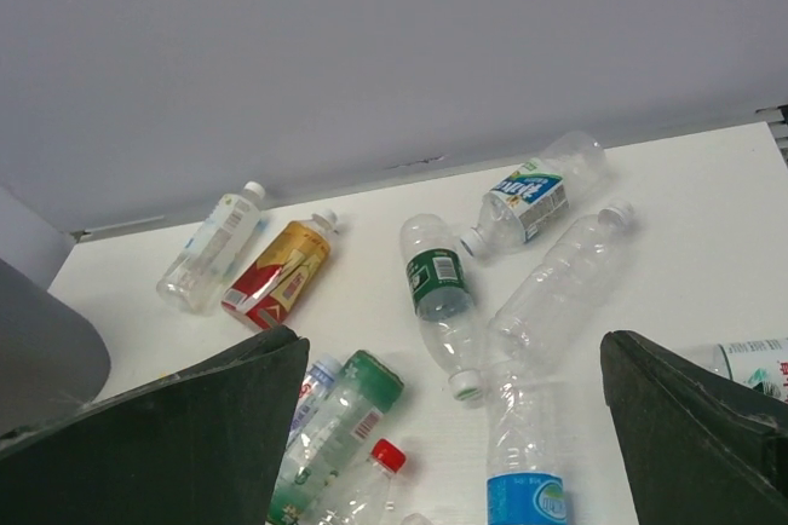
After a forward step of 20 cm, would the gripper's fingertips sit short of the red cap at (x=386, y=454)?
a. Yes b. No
b. No
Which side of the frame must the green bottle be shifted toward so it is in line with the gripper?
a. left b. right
b. right
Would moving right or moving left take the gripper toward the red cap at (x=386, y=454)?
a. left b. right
a. left
